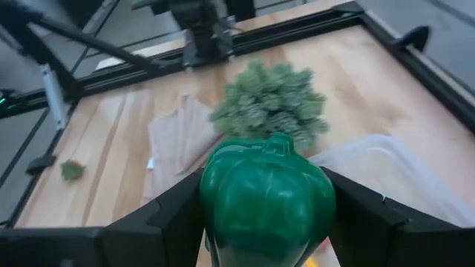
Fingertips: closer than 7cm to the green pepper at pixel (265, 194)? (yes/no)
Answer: Yes.
